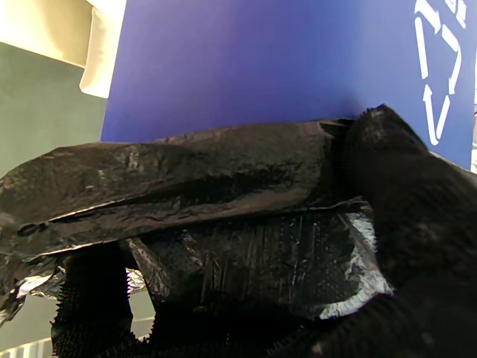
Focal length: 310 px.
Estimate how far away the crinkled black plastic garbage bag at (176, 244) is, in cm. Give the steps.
Physical size ~ 4.9 cm
Opposite edges: (171, 138), (180, 305)
Size in pixels = sqrt((180 - 171)**2 + (305 - 138)**2) = 167 px
Depth = focal length * physical size / size in pixels = 310 * 4.9 / 167 = 9.1 cm
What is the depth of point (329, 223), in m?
0.090
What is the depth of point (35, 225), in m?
0.085
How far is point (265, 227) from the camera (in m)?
0.088
